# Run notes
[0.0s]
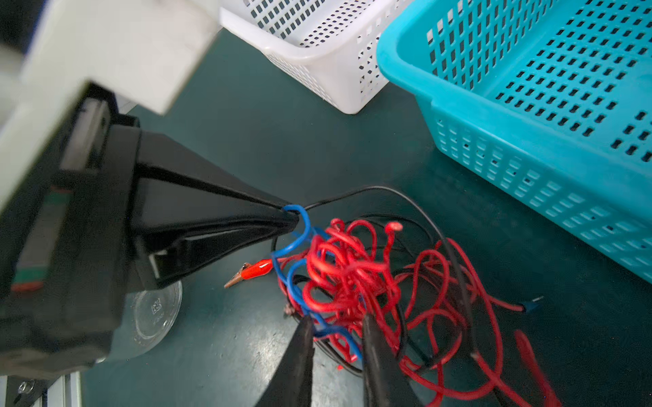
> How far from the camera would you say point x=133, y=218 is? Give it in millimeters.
Approximately 79 mm.
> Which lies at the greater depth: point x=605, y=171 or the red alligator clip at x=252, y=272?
The red alligator clip at x=252, y=272.
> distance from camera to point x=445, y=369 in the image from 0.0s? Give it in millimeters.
Approximately 154 mm.
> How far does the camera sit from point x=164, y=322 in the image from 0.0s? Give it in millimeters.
Approximately 231 mm.
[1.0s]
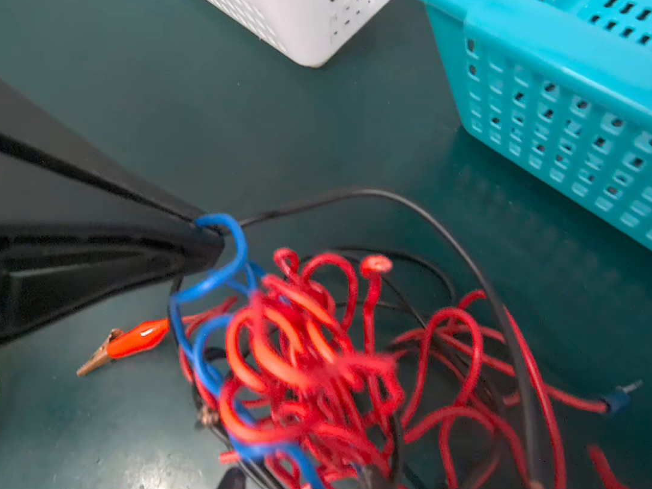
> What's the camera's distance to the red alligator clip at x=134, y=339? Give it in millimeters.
Approximately 208 mm.
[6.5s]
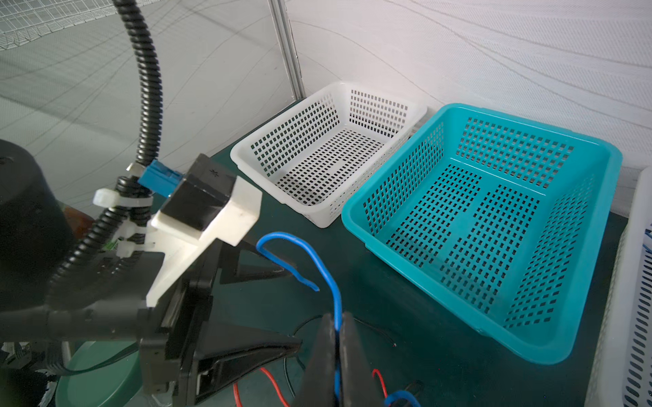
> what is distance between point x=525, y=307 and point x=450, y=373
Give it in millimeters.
Approximately 117 mm.
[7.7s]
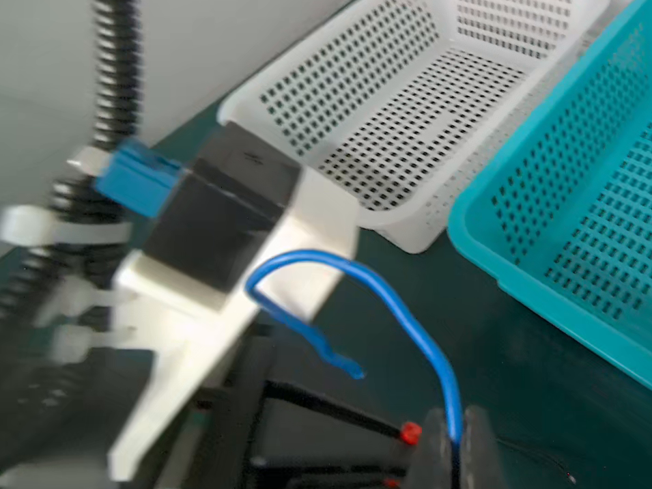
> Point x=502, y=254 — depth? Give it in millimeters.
Approximately 349 mm.
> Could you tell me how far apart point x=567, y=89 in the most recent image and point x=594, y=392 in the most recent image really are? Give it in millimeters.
Approximately 220 mm.
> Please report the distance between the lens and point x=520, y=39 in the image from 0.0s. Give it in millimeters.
Approximately 222 mm.
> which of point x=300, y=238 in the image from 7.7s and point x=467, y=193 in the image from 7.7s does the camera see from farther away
Point x=467, y=193 in the image from 7.7s.
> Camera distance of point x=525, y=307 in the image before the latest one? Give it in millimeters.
Approximately 273 mm.
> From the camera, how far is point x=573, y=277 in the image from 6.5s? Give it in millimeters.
Approximately 230 mm.
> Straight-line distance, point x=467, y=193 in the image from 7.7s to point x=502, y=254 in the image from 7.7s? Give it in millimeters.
Approximately 68 mm.
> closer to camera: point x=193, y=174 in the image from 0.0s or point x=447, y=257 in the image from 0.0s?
Point x=193, y=174 in the image from 0.0s.
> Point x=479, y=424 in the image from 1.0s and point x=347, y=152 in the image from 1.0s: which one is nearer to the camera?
Point x=479, y=424 in the image from 1.0s.
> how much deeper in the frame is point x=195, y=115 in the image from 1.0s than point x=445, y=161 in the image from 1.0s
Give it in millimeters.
Approximately 52 mm.
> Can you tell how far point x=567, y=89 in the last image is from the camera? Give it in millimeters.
Approximately 331 mm.
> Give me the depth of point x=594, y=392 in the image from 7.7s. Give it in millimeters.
Approximately 309 mm.
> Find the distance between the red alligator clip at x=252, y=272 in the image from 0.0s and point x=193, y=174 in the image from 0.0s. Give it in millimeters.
Approximately 145 mm.
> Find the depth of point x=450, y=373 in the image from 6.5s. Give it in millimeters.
Approximately 279 mm.
